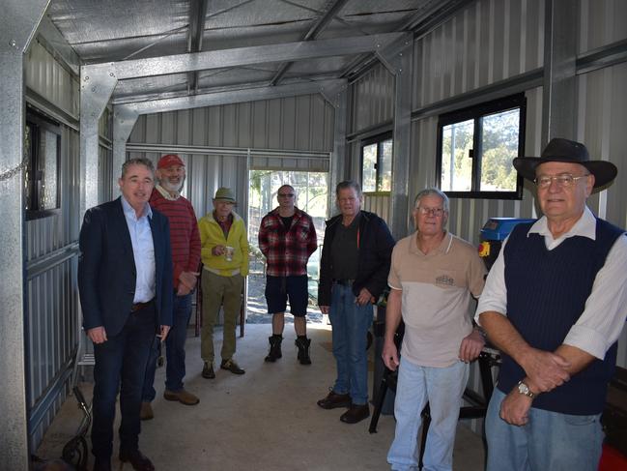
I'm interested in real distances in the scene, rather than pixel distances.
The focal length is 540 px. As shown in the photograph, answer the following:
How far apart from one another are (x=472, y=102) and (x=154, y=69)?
250cm

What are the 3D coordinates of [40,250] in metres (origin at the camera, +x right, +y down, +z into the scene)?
(-1.67, 0.09, 3.32)

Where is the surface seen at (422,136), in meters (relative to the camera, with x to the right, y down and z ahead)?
(0.95, -0.86, 4.73)

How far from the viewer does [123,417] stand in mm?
3004

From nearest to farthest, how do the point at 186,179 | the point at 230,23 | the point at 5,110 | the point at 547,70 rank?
the point at 5,110 → the point at 547,70 → the point at 230,23 → the point at 186,179

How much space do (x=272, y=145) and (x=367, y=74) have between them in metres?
1.55

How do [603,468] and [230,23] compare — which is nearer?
[603,468]

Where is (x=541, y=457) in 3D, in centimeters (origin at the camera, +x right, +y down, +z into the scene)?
(77, 75, 184)

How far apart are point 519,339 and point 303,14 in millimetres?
3231

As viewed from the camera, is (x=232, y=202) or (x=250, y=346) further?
(x=250, y=346)

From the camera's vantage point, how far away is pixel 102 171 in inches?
215

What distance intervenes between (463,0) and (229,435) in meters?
3.48

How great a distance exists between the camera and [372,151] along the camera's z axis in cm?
614

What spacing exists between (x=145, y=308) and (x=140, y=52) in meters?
2.62

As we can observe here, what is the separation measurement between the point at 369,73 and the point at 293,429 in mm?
3975

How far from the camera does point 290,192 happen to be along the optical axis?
5.24 m

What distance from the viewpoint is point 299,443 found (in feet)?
11.6

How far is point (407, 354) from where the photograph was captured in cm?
283

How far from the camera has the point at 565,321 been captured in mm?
1771

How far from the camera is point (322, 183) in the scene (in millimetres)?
7277

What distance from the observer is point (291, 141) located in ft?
23.0

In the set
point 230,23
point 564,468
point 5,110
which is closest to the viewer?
point 564,468

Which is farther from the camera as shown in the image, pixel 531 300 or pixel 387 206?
pixel 387 206
